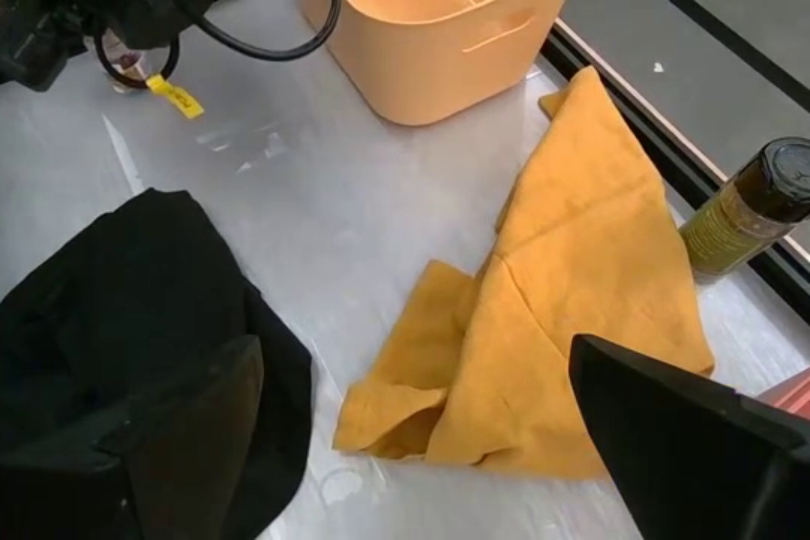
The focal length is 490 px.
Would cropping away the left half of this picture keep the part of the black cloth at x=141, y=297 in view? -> no
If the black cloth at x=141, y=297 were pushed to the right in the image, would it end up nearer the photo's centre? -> yes
